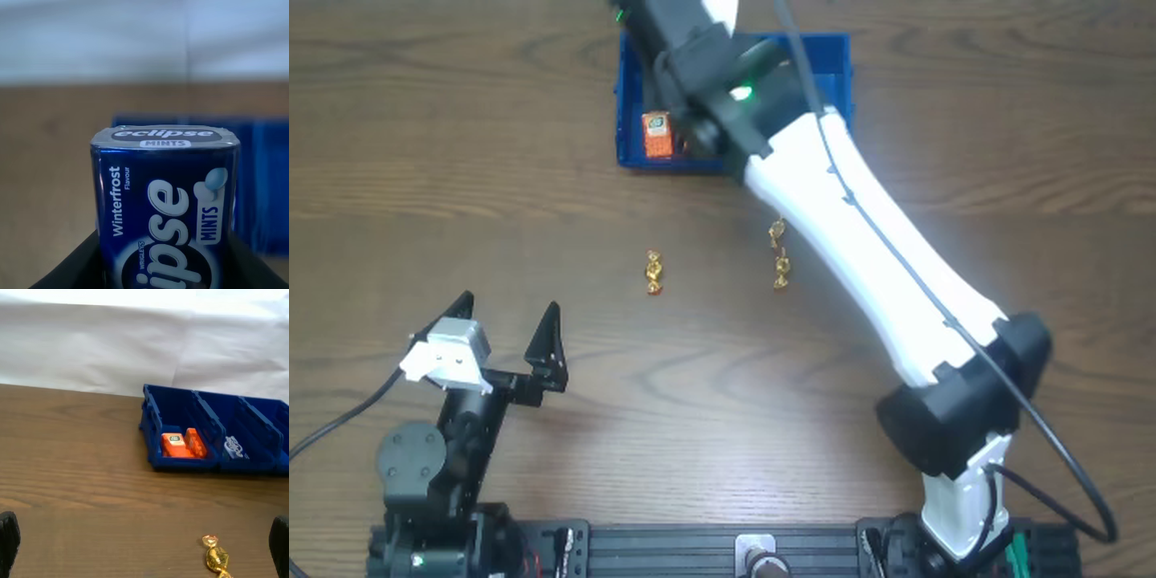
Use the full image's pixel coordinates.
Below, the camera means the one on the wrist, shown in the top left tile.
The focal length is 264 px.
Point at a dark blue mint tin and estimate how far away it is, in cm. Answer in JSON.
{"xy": [167, 204], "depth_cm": 6.8}
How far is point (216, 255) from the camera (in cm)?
7.3
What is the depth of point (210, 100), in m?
0.456
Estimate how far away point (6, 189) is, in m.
0.426
